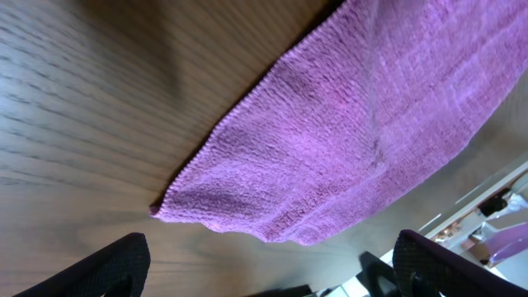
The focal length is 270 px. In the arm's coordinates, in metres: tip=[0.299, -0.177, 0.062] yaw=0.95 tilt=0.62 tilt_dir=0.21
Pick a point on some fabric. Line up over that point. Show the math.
Fabric: at (373, 101)
Spot straight below the gripper: (197, 117)
Error right in the picture ≈ 0.123 m
Error up in the picture ≈ -0.030 m (measured parallel to the ground, though from here the point appears above the landing spot)
Picture right, in the arm's axes = (cos(yaw), sin(yaw)) = (cos(0.95), sin(0.95)) = (0.582, 0.813)
Picture up, in the arm's axes = (-sin(yaw), cos(yaw)) = (-0.813, 0.582)
Move = error right × picture right + error up × picture up = 0.123 × (0.582, 0.813) + (-0.030) × (-0.813, 0.582) = (0.096, 0.083) m
Goal = tip + move = (0.299, -0.177) + (0.096, 0.083) = (0.395, -0.094) m
Distance to move = √(0.096² + 0.083²) = 0.127 m
Lined up before moving (within 0.02 m)? 0.127 ≥ 0.02, so no
